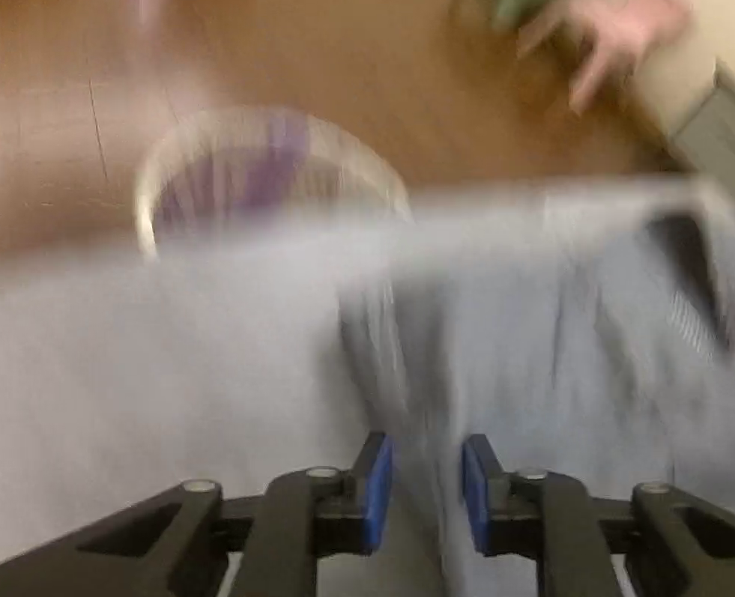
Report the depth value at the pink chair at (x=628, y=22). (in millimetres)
1703 millimetres

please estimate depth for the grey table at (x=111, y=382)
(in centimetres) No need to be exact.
18 centimetres

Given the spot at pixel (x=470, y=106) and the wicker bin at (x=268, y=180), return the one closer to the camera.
The wicker bin at (x=268, y=180)

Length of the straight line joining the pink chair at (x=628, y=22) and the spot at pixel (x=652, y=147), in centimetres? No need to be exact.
48 centimetres

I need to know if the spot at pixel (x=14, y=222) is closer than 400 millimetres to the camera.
No

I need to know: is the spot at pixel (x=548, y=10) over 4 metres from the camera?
No

